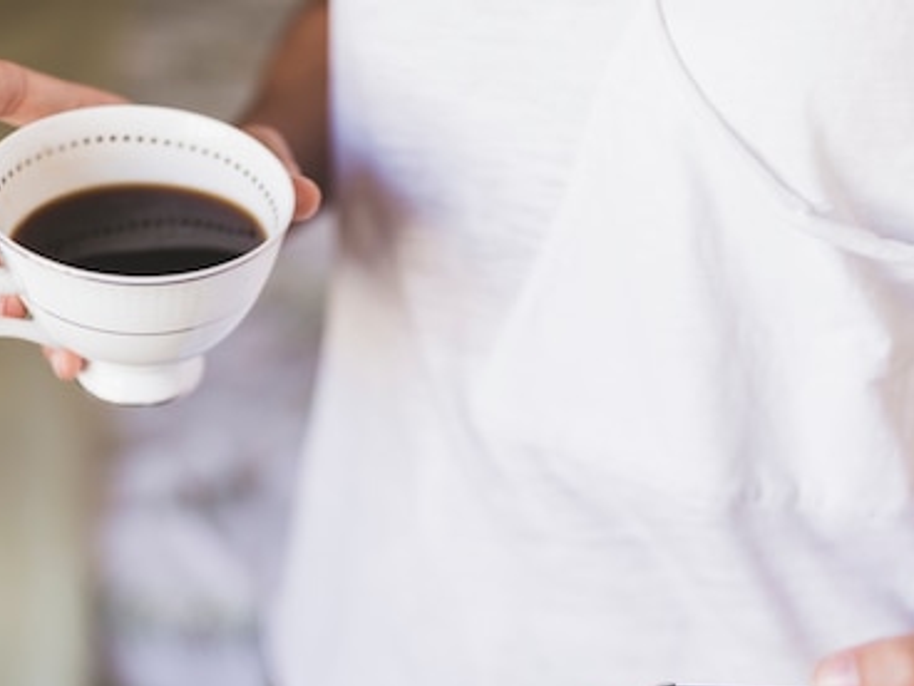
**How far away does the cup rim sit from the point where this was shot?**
0.677 m.

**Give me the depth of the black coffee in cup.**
About 0.683 m.

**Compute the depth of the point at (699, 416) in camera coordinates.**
About 0.663 m.

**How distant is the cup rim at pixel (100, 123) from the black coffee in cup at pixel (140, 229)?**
Close to 0.033 m.

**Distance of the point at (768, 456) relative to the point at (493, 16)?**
Roughly 0.149 m.

